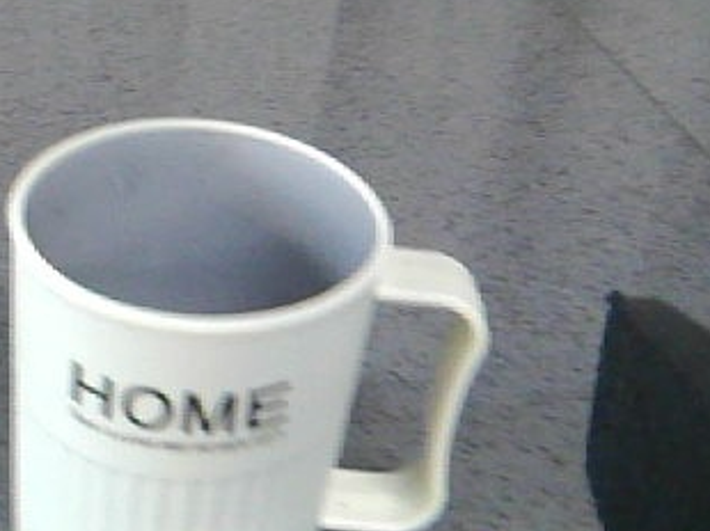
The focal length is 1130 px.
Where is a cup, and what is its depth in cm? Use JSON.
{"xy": [202, 266], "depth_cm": 29.6}
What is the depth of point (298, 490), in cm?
24.9
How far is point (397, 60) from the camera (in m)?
0.55
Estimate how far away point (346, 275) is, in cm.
25.9
